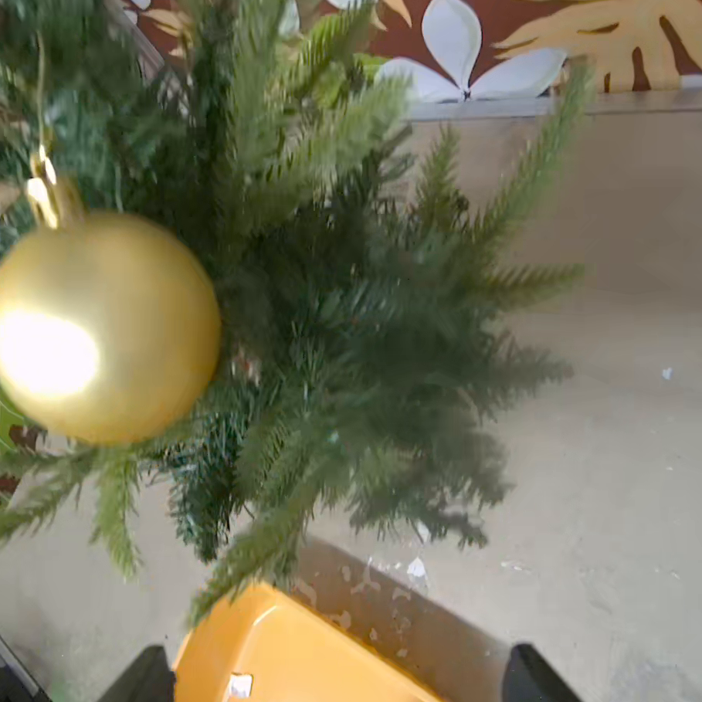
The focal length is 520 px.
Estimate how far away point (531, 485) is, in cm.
39.7
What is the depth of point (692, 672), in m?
0.316
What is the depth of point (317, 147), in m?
0.165
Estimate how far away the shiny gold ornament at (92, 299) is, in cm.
12.1
